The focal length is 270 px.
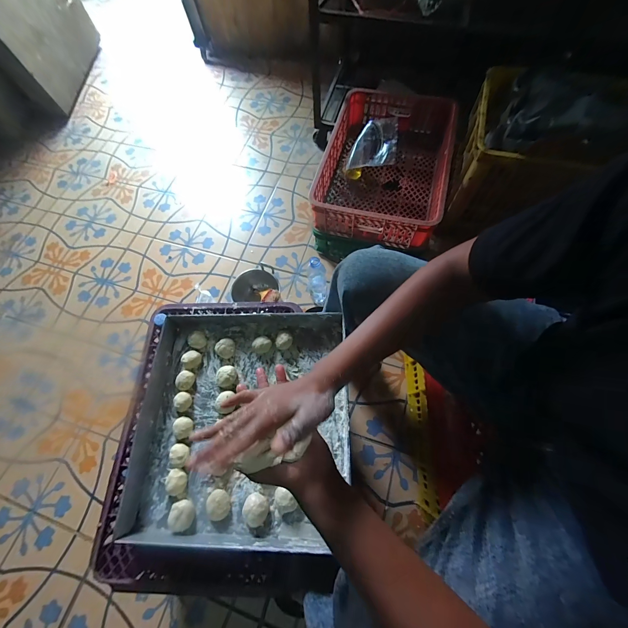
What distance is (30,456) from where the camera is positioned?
0.888 meters

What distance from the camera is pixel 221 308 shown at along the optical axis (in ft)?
2.389

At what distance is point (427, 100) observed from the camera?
1.082 metres

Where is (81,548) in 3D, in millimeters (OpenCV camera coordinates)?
(-663, 668, 767)

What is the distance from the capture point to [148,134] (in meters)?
1.547

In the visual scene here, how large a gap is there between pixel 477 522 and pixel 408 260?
0.390 meters

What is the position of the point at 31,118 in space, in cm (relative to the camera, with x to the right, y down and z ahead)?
(-158.2, -109.5, 150.8)

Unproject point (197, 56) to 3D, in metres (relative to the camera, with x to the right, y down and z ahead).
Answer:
(-0.778, -1.724, 1.802)

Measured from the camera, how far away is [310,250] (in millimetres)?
1130

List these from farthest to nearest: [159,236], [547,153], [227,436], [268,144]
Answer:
[268,144], [159,236], [547,153], [227,436]

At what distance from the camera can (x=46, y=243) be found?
1.227 m

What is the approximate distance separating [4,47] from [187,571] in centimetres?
236.1

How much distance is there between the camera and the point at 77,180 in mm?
1402

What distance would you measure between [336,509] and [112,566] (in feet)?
1.805

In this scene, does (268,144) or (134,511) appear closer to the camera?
(134,511)

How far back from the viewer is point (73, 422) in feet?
3.128

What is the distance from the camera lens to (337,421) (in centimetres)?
60.2

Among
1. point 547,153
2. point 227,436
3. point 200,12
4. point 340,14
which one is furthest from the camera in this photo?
point 200,12

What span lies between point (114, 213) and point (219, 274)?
0.664 m

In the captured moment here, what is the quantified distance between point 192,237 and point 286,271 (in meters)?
0.466

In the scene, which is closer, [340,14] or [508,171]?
[508,171]

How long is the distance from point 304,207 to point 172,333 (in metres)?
0.818

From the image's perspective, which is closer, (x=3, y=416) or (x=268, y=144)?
(x=3, y=416)
